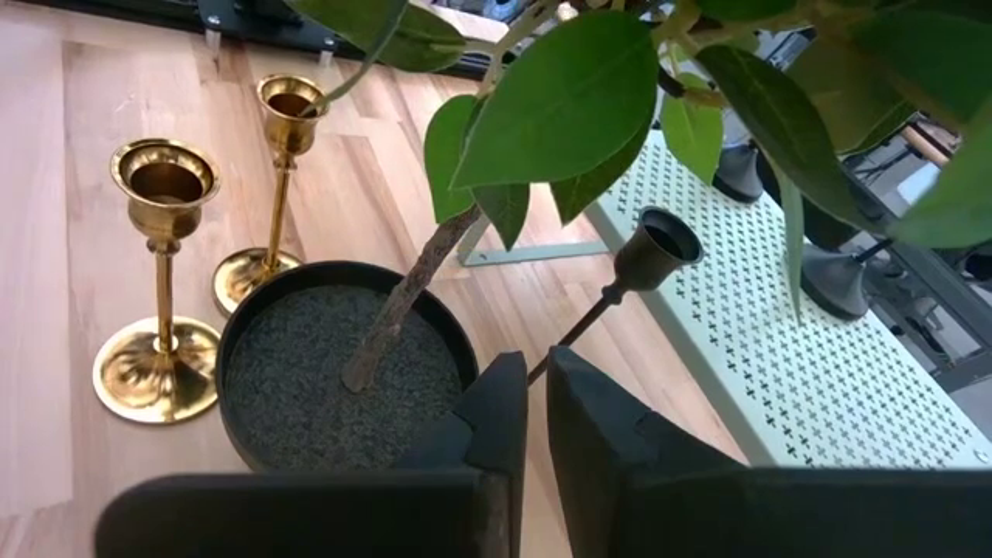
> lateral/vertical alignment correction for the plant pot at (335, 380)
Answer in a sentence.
The offset is 3.4 in to the left and 2.9 in down.
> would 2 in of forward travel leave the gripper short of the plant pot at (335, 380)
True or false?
true
